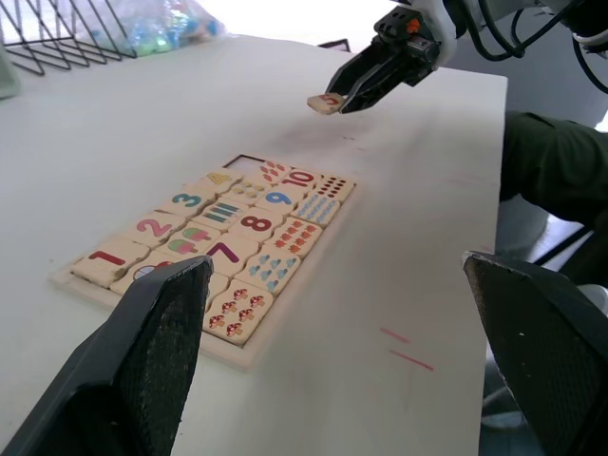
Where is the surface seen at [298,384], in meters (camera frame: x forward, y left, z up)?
(0.167, 0.002, -0.071)

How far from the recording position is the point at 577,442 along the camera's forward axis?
2.49 inches

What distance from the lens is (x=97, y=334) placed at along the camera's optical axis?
0.063 metres

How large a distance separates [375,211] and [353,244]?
0.160 ft

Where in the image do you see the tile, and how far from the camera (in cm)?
(326, 103), 36.1 cm

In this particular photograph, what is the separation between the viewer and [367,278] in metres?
0.227

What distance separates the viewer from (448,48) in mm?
341

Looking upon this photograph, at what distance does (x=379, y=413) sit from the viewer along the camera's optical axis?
0.521 ft

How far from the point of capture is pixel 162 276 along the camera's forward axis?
7.8 centimetres

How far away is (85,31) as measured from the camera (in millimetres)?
656

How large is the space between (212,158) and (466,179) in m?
0.235

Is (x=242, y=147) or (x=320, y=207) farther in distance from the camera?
(x=242, y=147)

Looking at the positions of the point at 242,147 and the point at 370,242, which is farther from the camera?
the point at 242,147

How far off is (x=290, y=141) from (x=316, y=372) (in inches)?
10.37

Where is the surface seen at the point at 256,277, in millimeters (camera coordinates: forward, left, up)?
(214, 27, -29)

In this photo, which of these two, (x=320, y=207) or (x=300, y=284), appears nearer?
(x=300, y=284)

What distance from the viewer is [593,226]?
0.829m

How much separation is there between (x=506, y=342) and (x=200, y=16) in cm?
81.6
